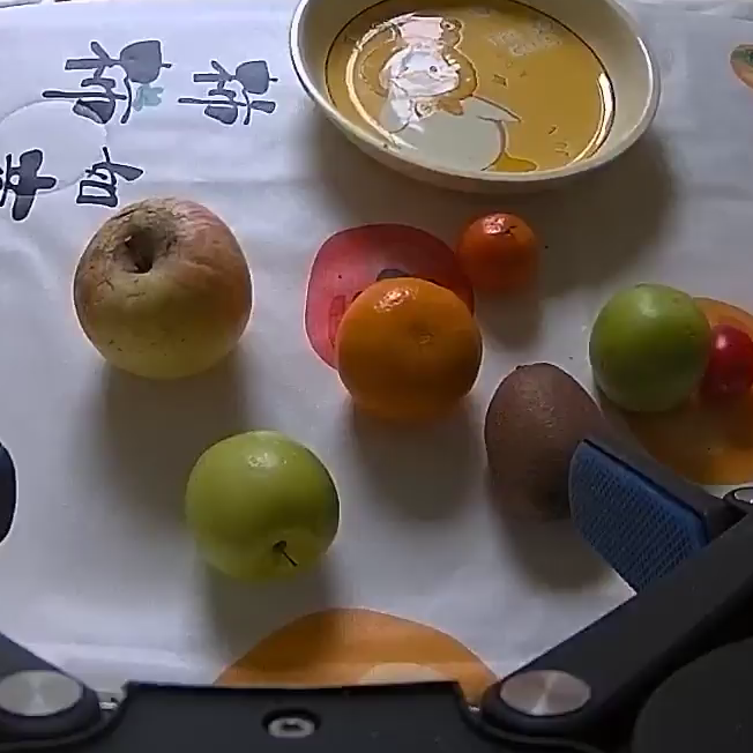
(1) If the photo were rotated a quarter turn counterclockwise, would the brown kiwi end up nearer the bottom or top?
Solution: top
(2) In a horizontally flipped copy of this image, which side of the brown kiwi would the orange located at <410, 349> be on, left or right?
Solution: right
